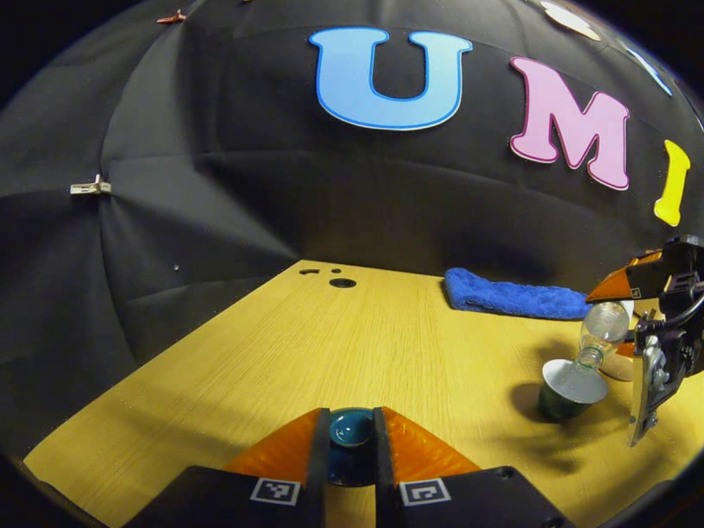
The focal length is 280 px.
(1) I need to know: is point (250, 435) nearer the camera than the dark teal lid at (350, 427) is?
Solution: no
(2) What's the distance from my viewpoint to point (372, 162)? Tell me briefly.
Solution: Estimated at 52.4 centimetres.
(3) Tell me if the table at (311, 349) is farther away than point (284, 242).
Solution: no
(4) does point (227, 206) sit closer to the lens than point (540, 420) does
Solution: no
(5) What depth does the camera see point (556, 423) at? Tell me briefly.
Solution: It's 17.1 centimetres away.
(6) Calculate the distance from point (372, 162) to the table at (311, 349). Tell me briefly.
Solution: roughly 42.0 centimetres
